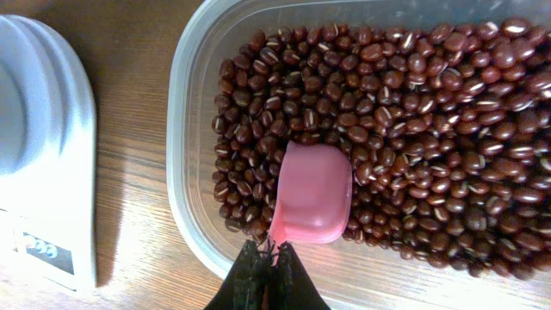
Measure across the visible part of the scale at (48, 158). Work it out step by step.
True size ≈ 20.9 cm
Opposite edges: (48, 27), (48, 278)
Apparent size = 278 − 27 = 251 px
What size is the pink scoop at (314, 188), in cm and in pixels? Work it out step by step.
True size ≈ 3.9 cm
Opposite edges: (305, 241), (323, 144)
Apparent size = √((323 − 305)² + (241 − 144)²) = 99 px
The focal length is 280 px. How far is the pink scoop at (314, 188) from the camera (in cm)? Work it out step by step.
Distance from the camera = focal length × true size / apparent size = 280 × 3.9 / 99 = 11.0 cm
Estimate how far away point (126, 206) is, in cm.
22.4
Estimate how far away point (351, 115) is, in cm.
11.2
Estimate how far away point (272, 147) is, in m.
0.120
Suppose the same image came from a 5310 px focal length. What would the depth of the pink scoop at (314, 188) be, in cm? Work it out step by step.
Distance from the camera = focal length × true size / apparent size = 5310 × 3.9 / 99 = 209.2 cm
